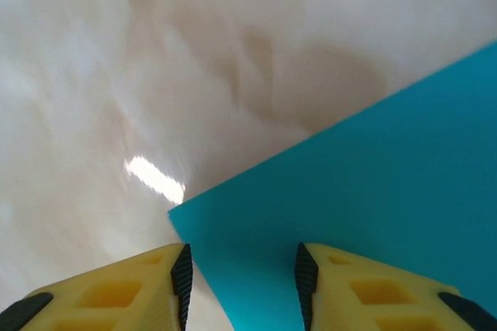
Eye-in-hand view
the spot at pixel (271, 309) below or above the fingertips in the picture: below
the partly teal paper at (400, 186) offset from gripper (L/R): right by 4.0 cm
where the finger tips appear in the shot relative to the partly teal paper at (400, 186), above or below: below
